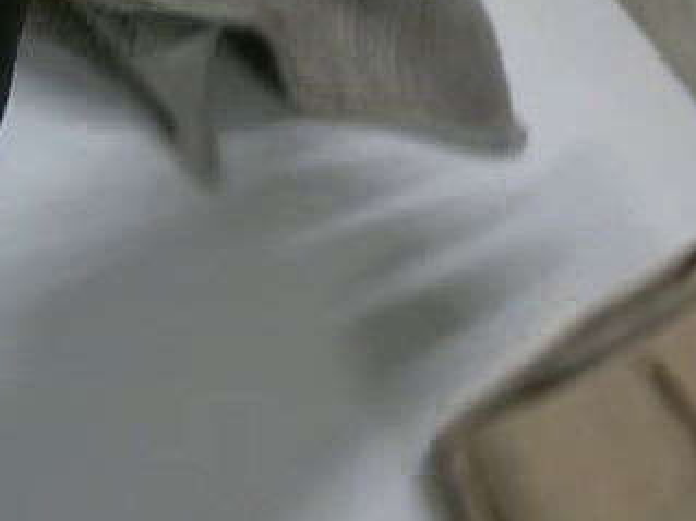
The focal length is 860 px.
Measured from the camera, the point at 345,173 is 27.1 cm away.
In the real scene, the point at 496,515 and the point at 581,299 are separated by 14.3 cm, point to point.
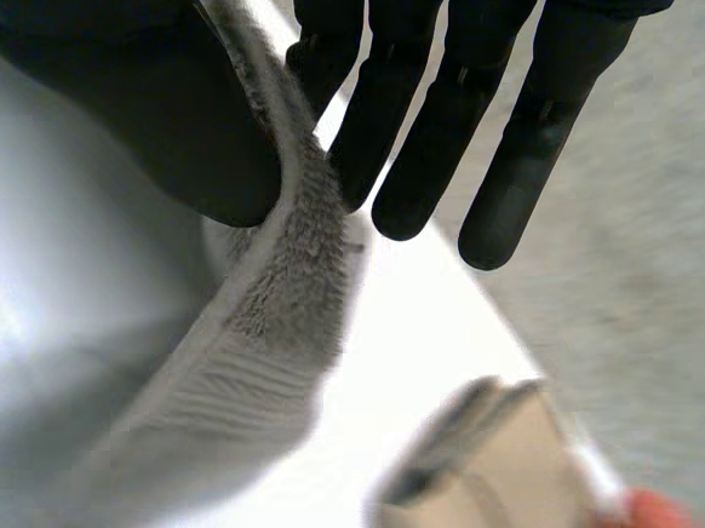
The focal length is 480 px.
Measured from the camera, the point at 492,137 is 60.2 cm away.
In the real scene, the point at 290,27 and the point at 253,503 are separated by 68.0 cm, point to point.
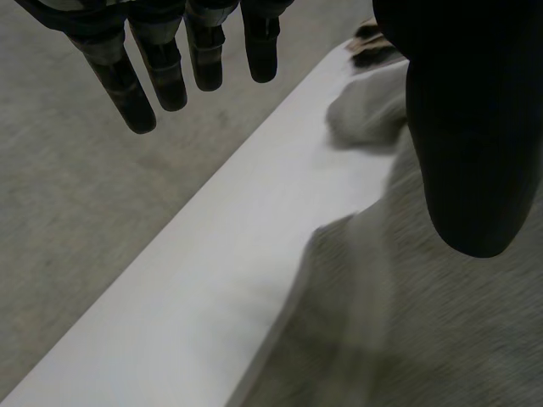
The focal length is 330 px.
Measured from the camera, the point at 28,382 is 48.0 cm away.
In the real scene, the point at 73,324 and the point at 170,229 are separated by 21.7 cm, point to point.
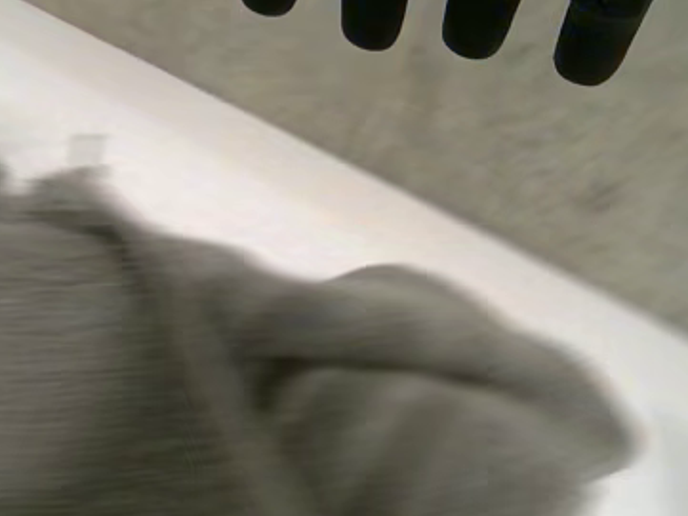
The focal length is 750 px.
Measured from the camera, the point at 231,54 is 74.8 cm away.
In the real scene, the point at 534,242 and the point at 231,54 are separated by 34.0 cm, point to point.
